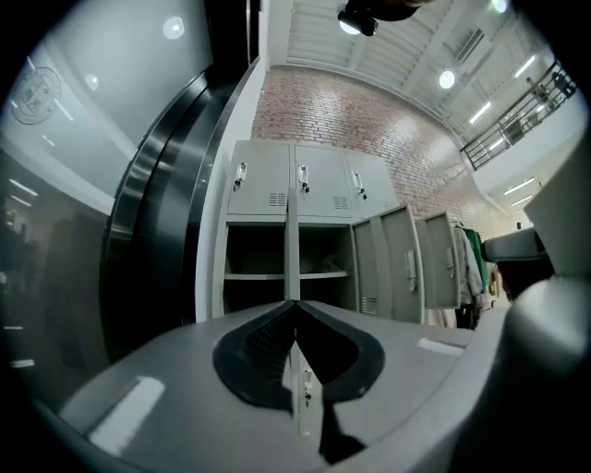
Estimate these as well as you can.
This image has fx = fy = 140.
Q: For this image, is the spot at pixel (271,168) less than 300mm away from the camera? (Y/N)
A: N
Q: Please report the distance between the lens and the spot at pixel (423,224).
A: 52.6cm
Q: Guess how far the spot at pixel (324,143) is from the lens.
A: 130.3cm
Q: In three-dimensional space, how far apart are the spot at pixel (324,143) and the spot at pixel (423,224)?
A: 124.3cm
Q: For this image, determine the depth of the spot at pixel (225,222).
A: 52.3cm
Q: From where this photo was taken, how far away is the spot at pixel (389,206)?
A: 67.2cm
